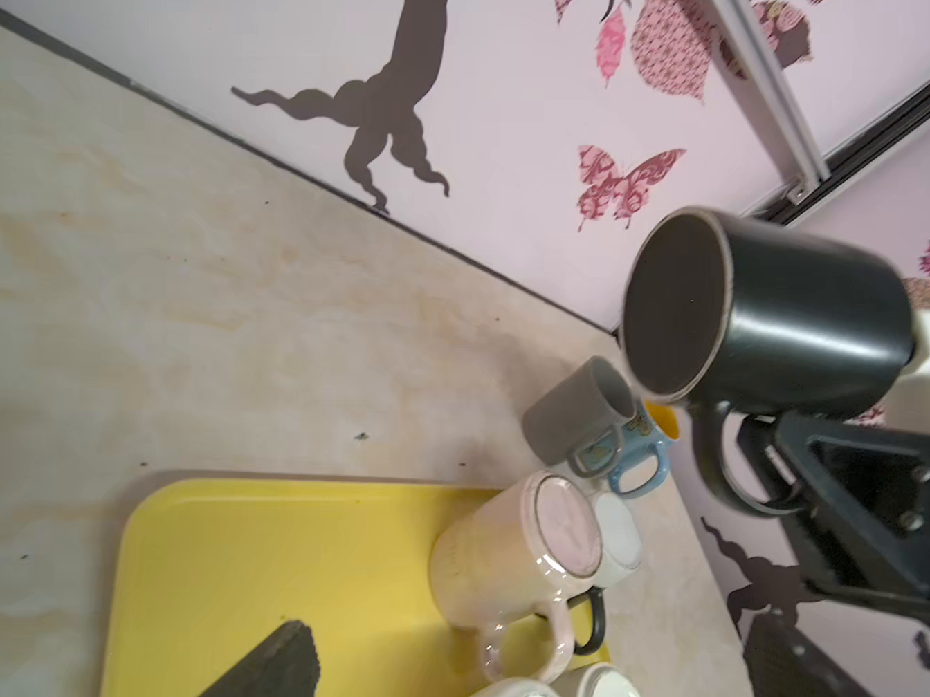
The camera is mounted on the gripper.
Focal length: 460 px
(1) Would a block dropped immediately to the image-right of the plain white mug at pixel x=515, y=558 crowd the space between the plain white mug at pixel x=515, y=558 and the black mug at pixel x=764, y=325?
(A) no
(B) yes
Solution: (B) yes
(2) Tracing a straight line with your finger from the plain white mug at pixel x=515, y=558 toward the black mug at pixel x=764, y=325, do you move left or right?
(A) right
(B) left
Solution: (A) right
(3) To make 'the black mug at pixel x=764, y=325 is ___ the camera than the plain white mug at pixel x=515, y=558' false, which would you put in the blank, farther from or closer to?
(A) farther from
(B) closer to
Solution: (A) farther from
